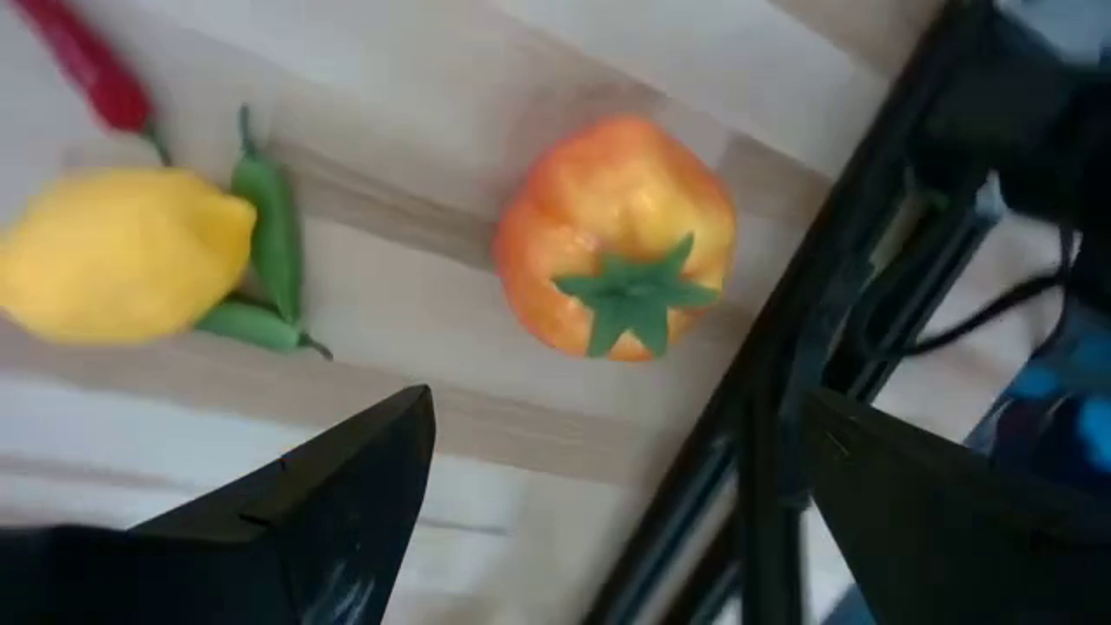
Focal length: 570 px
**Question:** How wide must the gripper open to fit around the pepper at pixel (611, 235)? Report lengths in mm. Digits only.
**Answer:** 78

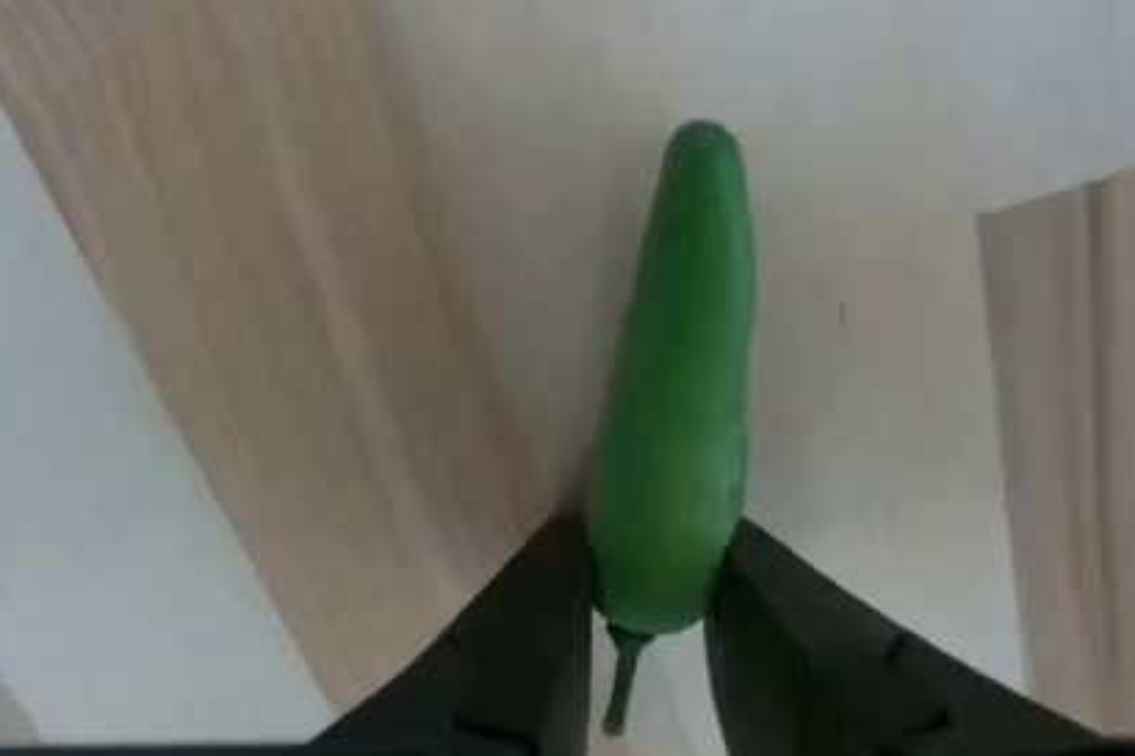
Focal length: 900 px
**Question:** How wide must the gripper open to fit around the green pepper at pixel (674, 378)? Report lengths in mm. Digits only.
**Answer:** 16

